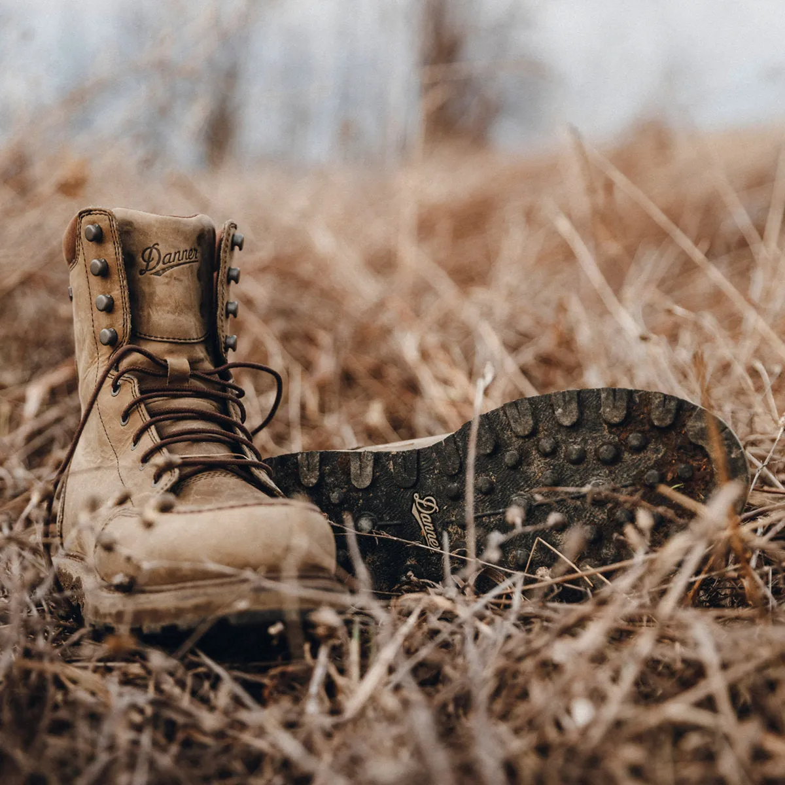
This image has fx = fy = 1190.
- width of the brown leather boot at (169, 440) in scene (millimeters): 110
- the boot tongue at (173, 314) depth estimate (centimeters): 65
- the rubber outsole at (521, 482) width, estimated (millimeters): 90
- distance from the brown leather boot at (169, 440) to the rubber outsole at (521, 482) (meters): 0.19
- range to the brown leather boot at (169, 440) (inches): 24
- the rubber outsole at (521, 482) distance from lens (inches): 25
